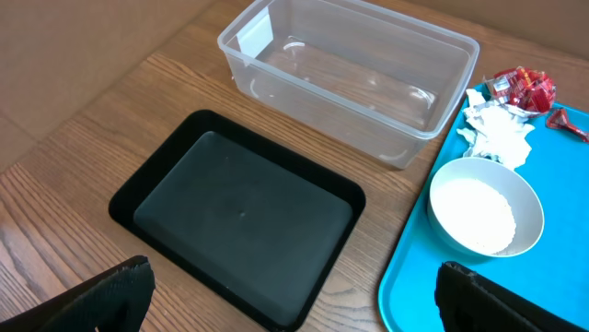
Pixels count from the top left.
Where do I need to move, side to side and up and down, to be pointing at the smooth teal tray @ (545, 275)? Give it in cm. Tell me briefly.
Answer:
Approximately 28.5 cm to the right and 18.8 cm down.
If the end effector travels 20 cm straight along where it's pointed, does it stop short of the black tray @ (246, 212)?
Answer:
Yes
How far does the TCP still need to travel forward to reach the level of the smooth teal tray @ (545, 275)? Give it in cm. Tell me briefly.
Answer:
Roughly 17.9 cm ahead of the tips.
